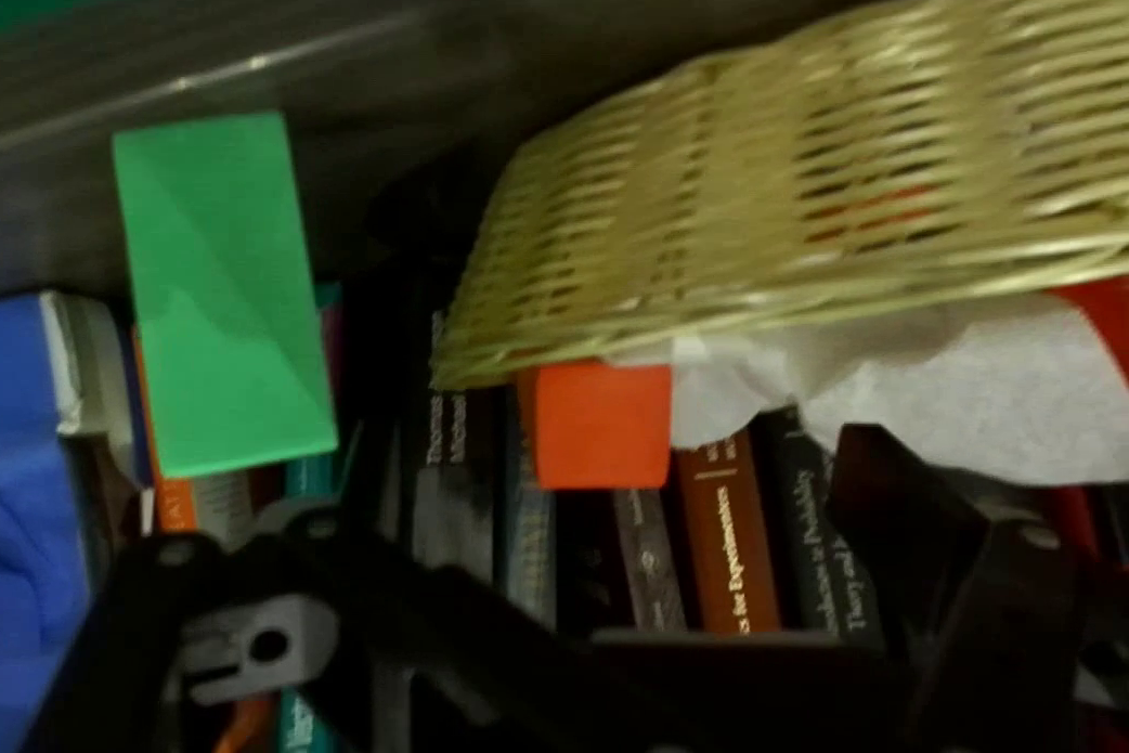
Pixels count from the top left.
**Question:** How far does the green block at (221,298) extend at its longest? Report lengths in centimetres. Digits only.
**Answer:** 7.5

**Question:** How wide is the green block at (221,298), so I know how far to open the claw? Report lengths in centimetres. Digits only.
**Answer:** 3.7

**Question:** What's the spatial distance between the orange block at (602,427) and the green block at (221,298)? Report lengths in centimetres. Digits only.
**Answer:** 10.3

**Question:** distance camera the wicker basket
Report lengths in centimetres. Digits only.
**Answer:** 16.1

